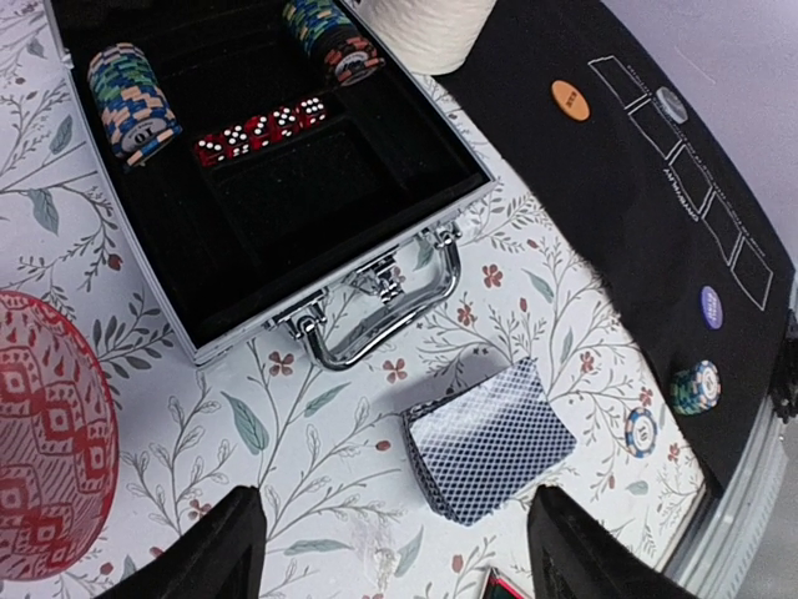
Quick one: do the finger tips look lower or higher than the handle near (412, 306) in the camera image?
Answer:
Lower
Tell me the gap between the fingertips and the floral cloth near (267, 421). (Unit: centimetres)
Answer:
12.5 cm
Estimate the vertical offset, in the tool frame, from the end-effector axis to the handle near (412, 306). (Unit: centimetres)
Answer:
Down: 2.3 cm
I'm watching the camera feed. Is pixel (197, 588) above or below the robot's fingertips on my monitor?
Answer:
Below
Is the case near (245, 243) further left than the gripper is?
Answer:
Yes
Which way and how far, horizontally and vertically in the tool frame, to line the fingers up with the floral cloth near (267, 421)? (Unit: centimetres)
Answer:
Left: 6.5 cm, down: 5.6 cm
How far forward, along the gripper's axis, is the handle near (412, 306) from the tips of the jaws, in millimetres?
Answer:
153 mm
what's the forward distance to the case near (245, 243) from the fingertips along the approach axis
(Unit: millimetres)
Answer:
130 mm
